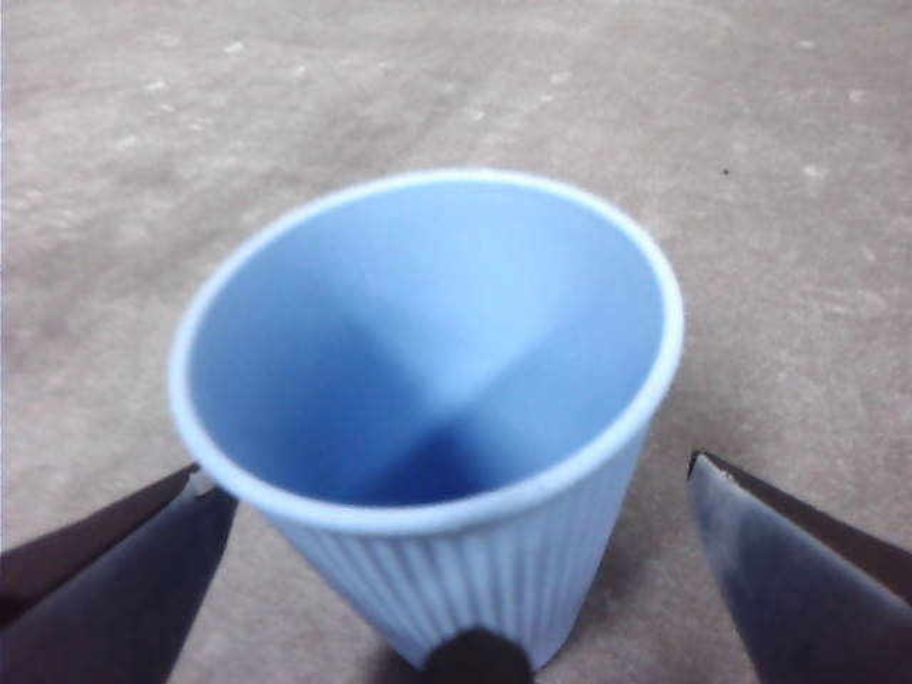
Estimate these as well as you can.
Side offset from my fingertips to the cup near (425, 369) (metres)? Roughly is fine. 0.01 metres to the left
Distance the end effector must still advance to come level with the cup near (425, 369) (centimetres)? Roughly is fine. 3 centimetres
